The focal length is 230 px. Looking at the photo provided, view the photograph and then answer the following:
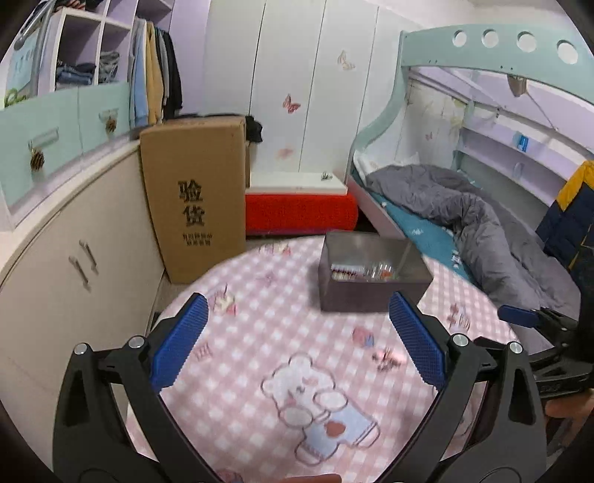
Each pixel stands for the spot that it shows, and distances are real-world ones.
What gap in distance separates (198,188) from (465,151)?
2200 millimetres

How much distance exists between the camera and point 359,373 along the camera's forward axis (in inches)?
8.49

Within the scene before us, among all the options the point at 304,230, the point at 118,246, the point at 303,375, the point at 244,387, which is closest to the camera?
the point at 244,387

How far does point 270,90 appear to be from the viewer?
4.291 ft

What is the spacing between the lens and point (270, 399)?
0.602 feet

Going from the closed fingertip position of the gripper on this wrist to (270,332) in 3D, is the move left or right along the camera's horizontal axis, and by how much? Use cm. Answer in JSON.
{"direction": "left", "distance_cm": 3.4}

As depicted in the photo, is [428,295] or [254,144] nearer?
[428,295]

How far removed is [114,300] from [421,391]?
0.866 m

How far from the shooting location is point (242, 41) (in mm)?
1067

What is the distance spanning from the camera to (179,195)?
2.874 feet

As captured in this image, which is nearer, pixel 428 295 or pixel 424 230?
pixel 428 295

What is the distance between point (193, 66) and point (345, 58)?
1.009m

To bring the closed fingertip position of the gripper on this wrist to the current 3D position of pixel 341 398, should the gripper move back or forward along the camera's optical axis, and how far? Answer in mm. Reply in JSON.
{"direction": "forward", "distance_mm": 59}

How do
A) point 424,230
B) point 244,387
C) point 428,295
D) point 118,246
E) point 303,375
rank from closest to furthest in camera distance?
point 244,387 < point 303,375 < point 428,295 < point 118,246 < point 424,230

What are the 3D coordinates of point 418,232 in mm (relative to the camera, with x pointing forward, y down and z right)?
(1045, 13, 603)

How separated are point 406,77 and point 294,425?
6.452 ft

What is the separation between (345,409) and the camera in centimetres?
17.8

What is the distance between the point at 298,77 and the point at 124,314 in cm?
161.5

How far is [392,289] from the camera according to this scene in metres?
0.262

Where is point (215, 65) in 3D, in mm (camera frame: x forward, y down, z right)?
(1123, -1055, -535)

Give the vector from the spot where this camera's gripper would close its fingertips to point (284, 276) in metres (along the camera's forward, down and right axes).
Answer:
(0.206, 0.035, -0.020)

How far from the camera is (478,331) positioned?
0.254m

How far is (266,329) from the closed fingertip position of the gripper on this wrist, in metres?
0.158

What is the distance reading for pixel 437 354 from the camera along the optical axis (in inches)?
2.42

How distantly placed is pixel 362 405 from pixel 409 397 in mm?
59

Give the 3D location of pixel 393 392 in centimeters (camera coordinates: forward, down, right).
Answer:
(19.2, 18.2, 10.6)

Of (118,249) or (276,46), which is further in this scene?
(276,46)
